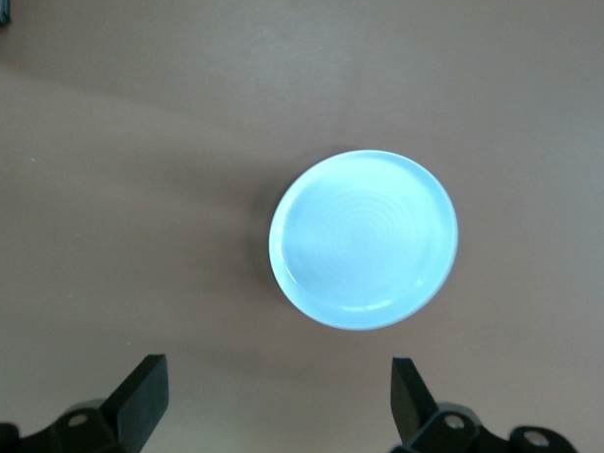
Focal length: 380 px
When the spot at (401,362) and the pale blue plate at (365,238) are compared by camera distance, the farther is the pale blue plate at (365,238).
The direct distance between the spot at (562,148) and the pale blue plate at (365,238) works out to 21.2 cm.
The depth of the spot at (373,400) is 44.7 cm.
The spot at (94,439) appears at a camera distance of 9.9 cm.
